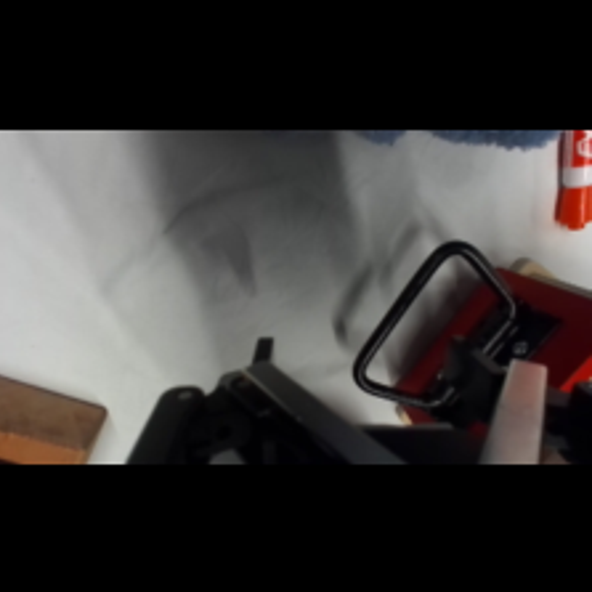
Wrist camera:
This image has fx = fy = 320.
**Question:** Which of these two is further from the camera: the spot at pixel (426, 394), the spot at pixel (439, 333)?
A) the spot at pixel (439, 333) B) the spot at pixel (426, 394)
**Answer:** A)

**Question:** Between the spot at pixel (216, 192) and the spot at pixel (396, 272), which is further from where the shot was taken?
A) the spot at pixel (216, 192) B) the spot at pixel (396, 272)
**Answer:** B)

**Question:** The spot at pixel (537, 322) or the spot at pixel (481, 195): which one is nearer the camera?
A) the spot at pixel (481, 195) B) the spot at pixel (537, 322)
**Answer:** B)

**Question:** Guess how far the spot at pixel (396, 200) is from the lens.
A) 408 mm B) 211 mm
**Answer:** B)

